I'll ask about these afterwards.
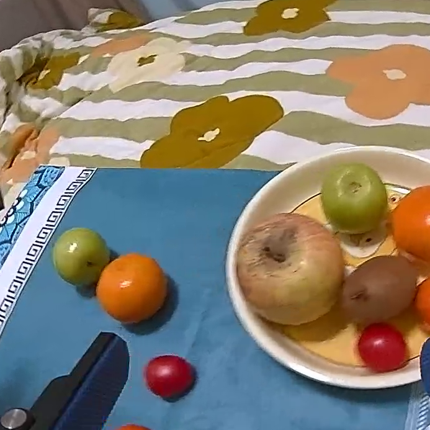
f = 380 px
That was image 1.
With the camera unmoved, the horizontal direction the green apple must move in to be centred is left.
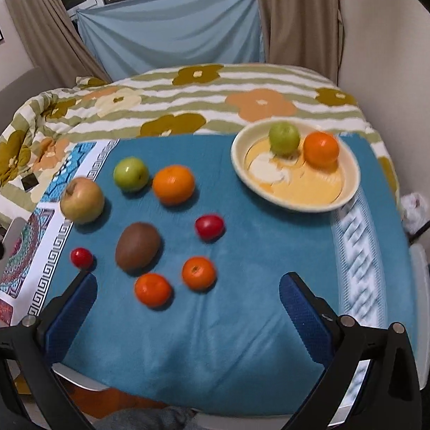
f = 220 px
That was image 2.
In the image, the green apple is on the left.
